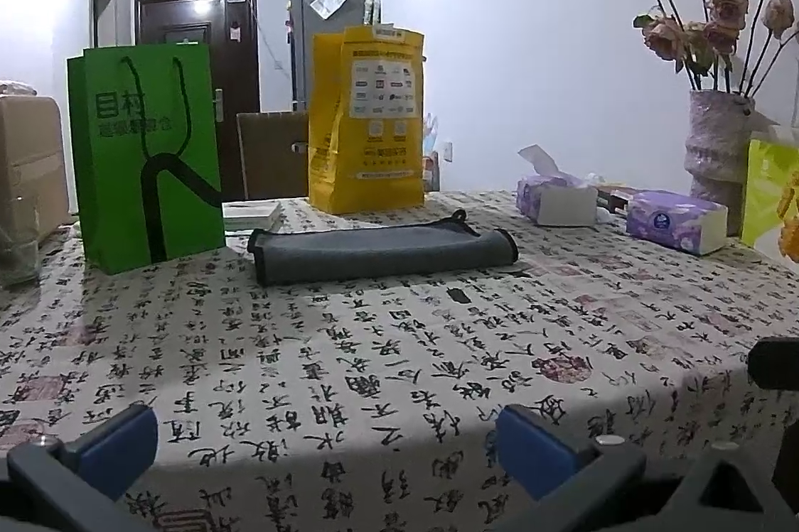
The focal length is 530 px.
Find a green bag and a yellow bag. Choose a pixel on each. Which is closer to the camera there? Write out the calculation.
Green bag: pixel (143, 127), depth ≈ 59.4 cm
Yellow bag: pixel (364, 159), depth ≈ 85.4 cm
Comparison: 59.4 < 85.4
Answer: green bag
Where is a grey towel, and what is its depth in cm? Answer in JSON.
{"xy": [324, 265], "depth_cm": 55.0}
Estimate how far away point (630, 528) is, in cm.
6.0
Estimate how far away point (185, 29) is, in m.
4.595
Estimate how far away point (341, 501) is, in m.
0.286
